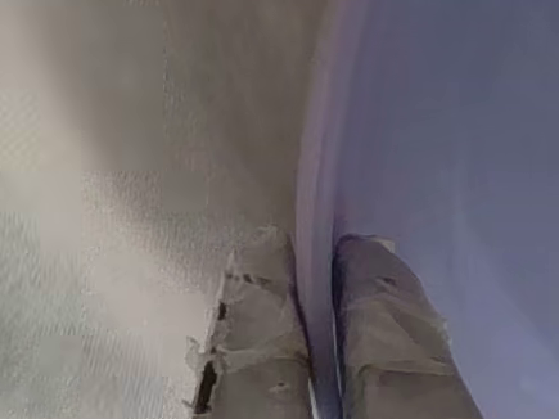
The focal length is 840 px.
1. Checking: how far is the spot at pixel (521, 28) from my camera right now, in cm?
16.5 cm
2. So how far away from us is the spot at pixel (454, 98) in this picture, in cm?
16.1 cm
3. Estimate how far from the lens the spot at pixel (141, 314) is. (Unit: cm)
15.9 cm
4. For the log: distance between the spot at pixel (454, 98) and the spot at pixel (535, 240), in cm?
3.8 cm
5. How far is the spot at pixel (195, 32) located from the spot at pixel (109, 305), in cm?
5.2 cm
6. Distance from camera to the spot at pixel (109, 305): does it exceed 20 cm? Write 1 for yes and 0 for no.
0
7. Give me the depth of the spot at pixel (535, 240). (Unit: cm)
17.8 cm
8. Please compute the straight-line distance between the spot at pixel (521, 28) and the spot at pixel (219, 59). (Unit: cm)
5.9 cm
